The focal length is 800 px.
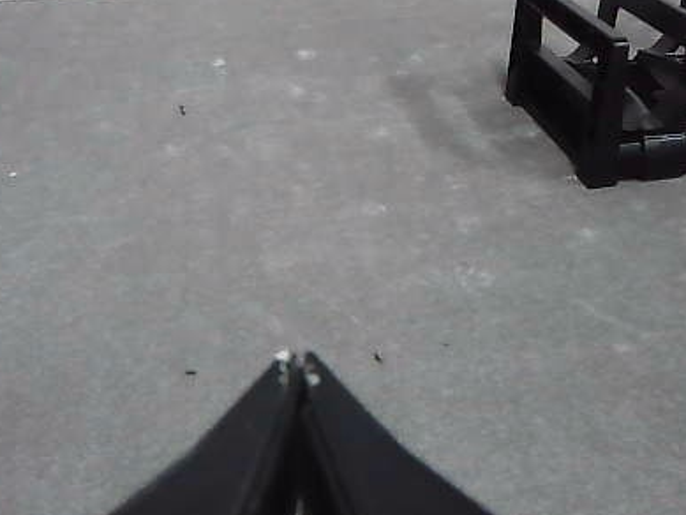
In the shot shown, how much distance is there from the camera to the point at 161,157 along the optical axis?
450 mm

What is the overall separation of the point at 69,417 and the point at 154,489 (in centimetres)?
21.7

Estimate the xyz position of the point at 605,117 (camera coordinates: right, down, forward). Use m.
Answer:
(0.130, -0.070, 0.404)

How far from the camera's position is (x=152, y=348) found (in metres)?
0.317

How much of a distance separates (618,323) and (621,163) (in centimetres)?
12.2

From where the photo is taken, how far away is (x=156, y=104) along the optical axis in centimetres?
51.1

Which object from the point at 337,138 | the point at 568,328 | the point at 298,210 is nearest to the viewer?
the point at 568,328

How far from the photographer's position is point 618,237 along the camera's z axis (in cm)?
38.1

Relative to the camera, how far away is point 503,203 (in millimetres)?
406

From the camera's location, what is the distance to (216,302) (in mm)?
341

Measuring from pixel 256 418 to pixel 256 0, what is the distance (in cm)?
63.5

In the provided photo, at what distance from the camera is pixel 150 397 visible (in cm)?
29.5

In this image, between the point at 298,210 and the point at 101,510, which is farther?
the point at 298,210

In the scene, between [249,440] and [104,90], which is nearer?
[249,440]

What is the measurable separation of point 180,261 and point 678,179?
10.15 inches

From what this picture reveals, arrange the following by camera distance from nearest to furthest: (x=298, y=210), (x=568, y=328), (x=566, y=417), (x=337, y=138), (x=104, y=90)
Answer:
(x=566, y=417) → (x=568, y=328) → (x=298, y=210) → (x=337, y=138) → (x=104, y=90)

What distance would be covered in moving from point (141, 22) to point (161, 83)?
13.9 centimetres

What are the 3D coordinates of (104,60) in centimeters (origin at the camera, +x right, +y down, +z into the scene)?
(-17.5, -14.5, 57.6)

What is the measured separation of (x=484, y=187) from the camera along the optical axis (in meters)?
0.420

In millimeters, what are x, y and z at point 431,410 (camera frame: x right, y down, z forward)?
(31, 54, 292)

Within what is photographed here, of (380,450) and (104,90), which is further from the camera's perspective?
(104,90)

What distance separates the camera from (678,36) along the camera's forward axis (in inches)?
16.37

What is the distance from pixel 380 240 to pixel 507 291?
0.065 meters
